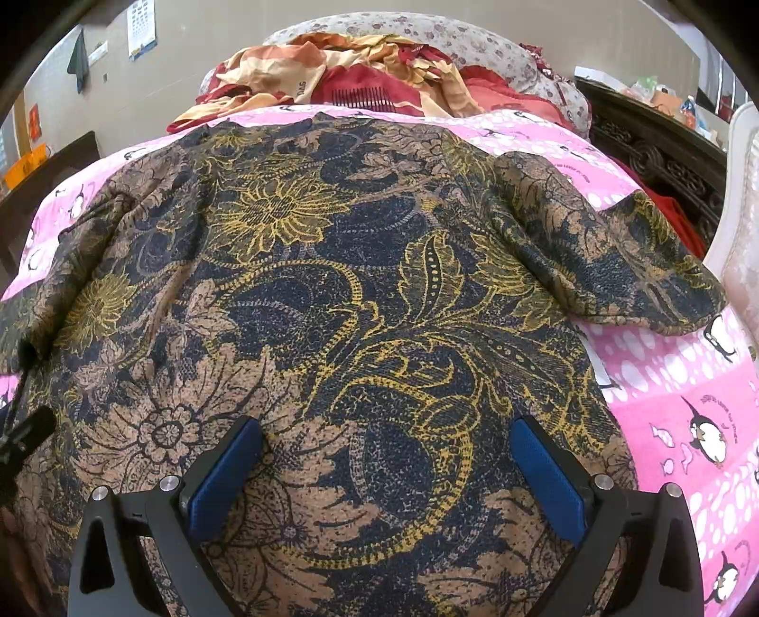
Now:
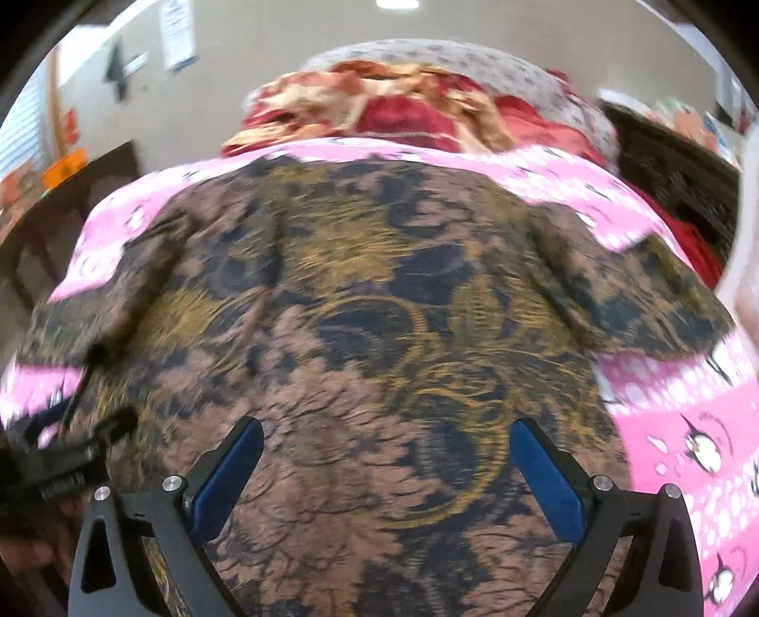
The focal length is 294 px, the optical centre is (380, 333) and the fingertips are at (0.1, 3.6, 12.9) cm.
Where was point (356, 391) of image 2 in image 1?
[274, 387]
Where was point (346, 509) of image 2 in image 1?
[262, 542]
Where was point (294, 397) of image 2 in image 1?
[201, 396]
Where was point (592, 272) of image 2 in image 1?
[577, 225]
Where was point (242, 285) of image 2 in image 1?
[162, 261]
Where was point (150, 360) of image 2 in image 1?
[71, 356]
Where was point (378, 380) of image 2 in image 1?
[300, 371]
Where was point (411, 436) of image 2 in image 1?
[341, 445]
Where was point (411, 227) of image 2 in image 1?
[353, 180]
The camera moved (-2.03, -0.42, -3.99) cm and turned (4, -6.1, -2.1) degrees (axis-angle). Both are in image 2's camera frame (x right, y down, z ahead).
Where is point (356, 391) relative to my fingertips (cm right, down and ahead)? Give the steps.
Same point in image 1: (274, 387)
Lens distortion: too large to triangulate
Depth ≈ 15.4 cm
Right of the camera = (x − centre x) × depth ÷ focal length = (356 − 380) × 15.4 ÷ 294 = -1.3 cm
Down from the camera = (y − centre y) × depth ÷ focal length = (391 − 333) × 15.4 ÷ 294 = 3.0 cm
From the fingertips = (right, down, depth) − fingertips = (-1.3, 3.0, 15.4) − (0.1, 3.6, 12.9) = (-1.4, -0.6, 2.5) cm
Would closing now pinch that exact spot? no
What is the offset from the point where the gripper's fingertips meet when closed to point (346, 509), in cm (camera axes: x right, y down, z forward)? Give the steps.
Same point in image 1: (262, 542)
Lens distortion: too large to triangulate
Depth ≈ 11.5 cm
Right of the camera ≈ -1.6 cm
Down from the camera ≈ 8.0 cm
From the fingertips = (right, down, depth) − fingertips = (-1.6, 8.0, 11.5) − (0.1, 3.6, 12.9) = (-1.7, 4.4, -1.4) cm
Would closing now pinch that exact spot? no
